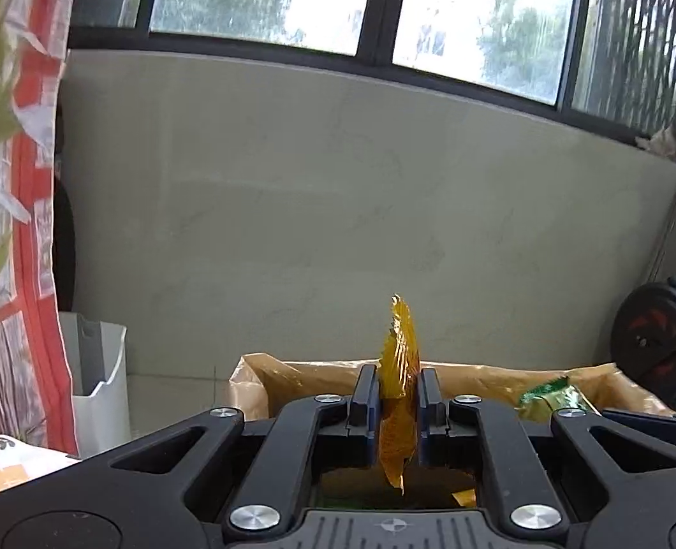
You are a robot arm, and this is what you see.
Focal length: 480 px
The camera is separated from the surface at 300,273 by 1.42 m.
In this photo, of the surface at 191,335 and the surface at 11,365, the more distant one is the surface at 191,335.
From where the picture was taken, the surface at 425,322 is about 1.57 m away.
